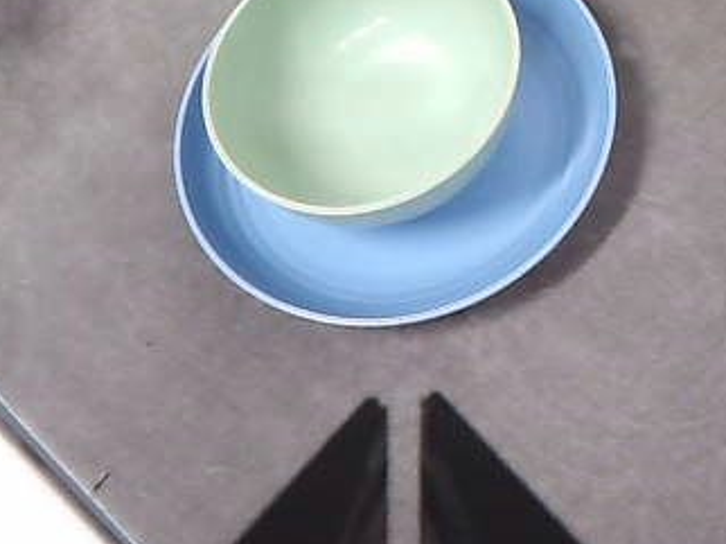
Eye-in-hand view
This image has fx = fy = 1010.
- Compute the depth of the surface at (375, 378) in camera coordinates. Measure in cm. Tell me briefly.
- The camera sees the surface at (375, 378) at a depth of 42.6 centimeters.
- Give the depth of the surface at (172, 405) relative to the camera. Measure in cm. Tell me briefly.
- Seen from the camera, the surface at (172, 405) lies at a depth of 44.5 centimeters.
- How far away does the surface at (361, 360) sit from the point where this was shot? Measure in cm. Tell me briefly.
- Relative to the camera, the surface at (361, 360) sits at a depth of 43.1 centimeters.
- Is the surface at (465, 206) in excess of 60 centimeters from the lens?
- No
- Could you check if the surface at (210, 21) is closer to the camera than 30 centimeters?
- No
